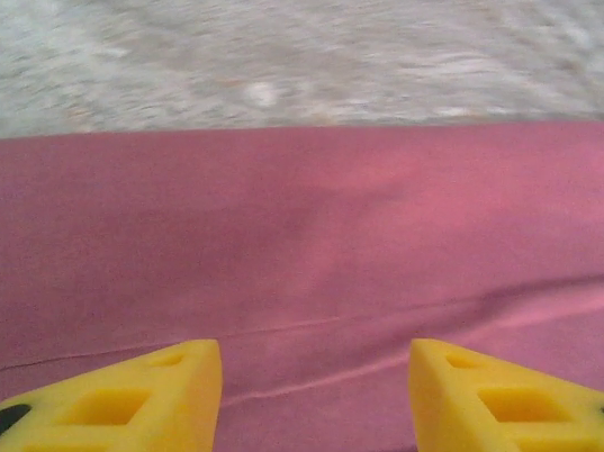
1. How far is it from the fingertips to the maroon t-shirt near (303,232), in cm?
7.3 cm
